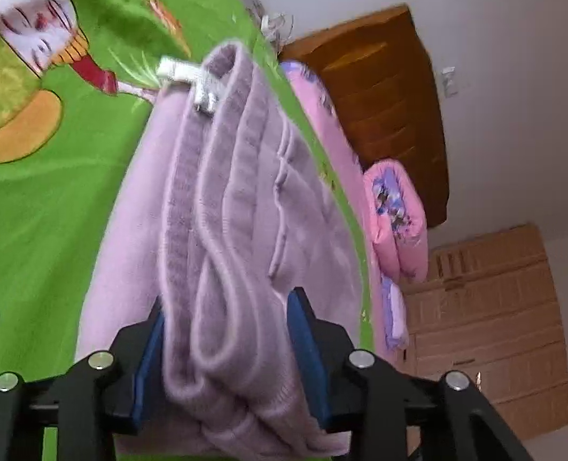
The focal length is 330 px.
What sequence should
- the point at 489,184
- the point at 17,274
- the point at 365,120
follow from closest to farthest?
the point at 17,274 < the point at 365,120 < the point at 489,184

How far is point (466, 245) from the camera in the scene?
3007mm

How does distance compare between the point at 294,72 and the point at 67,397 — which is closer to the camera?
the point at 67,397

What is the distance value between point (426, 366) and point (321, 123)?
2483mm

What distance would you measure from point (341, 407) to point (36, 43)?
186 millimetres

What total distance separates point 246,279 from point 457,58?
1.92m

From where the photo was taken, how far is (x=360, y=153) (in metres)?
1.84

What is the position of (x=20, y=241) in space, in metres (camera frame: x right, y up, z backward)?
(-0.094, -0.005, -0.092)

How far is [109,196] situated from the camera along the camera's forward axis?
0.14m

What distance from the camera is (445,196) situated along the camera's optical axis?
2.32m

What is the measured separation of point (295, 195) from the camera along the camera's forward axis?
186 mm

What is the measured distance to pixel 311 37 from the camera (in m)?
1.40

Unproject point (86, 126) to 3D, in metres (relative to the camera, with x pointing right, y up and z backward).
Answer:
(-0.092, 0.050, -0.131)

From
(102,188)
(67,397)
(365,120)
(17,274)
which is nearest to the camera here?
(67,397)

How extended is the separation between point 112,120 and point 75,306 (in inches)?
3.77

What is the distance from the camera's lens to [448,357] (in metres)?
2.59

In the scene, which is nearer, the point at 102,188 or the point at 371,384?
the point at 371,384

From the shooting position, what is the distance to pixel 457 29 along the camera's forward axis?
1322 mm

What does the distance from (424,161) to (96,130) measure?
83.79 inches

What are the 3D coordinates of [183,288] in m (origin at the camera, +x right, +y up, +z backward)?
(-0.034, -0.020, -0.110)

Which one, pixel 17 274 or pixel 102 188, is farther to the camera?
pixel 102 188

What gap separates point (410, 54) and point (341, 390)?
170.7 centimetres

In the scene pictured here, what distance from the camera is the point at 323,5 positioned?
1.29 metres
